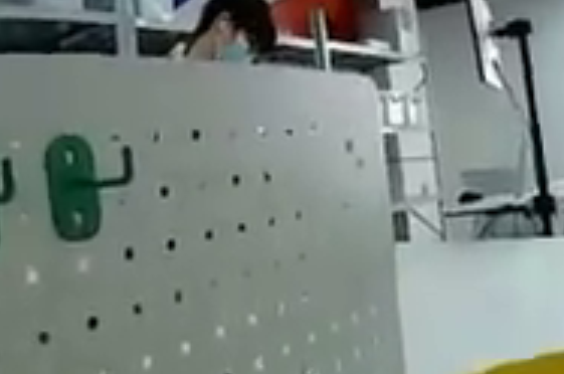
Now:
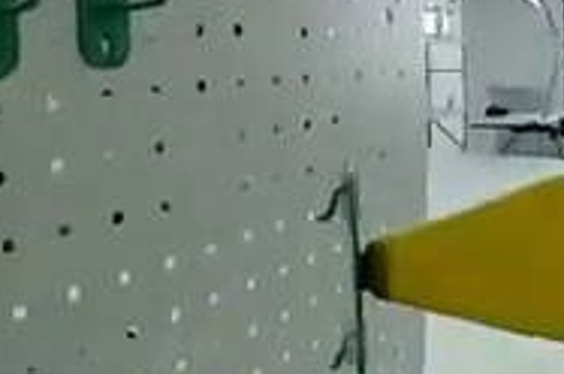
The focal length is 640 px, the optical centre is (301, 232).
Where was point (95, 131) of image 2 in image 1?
[75, 299]
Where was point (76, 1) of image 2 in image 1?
[47, 178]
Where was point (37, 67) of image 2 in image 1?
[16, 244]
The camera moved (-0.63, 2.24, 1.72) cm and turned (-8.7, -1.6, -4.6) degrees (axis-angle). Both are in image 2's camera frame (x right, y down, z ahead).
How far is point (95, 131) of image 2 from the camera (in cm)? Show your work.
In image 1: (75, 299)
Lens distortion: too large to triangulate
Depth ≈ 24.5 cm
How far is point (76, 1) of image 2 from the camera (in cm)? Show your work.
In image 1: (47, 178)
Lens distortion: too large to triangulate
Depth ≈ 22.8 cm
